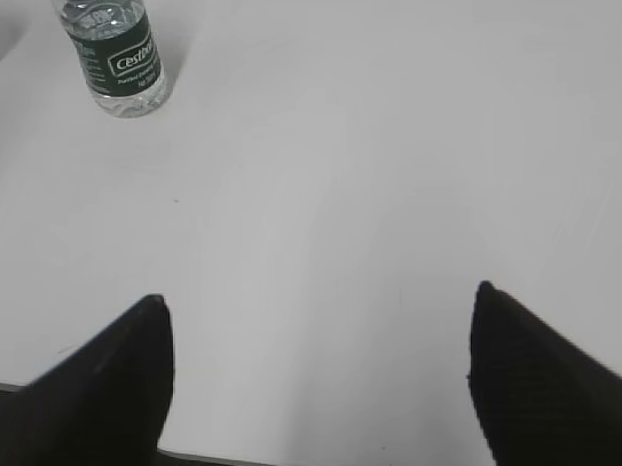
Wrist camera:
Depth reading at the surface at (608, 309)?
about 352 mm
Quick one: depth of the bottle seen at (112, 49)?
about 390 mm
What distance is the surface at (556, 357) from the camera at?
about 90 mm
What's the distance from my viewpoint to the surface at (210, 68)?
about 478 mm
